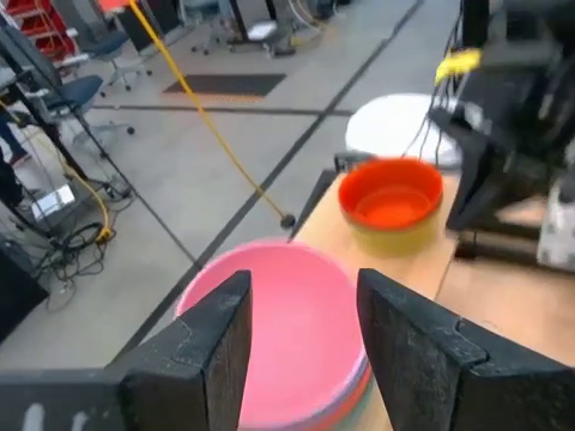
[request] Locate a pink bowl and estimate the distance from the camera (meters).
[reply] column 273, row 329, 0.3 m
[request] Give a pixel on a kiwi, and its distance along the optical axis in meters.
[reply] No kiwi visible
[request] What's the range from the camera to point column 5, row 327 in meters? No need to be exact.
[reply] 2.0 m
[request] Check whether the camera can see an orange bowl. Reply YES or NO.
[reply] YES
